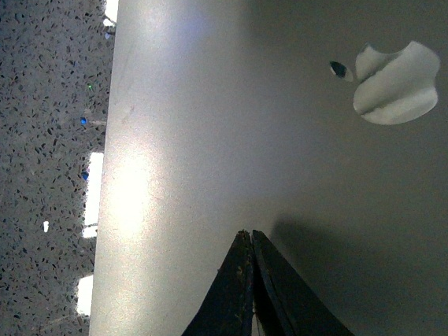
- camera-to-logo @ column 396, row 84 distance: 4.3 in
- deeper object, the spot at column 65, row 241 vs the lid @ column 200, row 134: the spot at column 65, row 241
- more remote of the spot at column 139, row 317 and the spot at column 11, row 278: the spot at column 11, row 278
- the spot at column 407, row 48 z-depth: 4.3 in
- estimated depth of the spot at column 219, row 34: 4.6 in
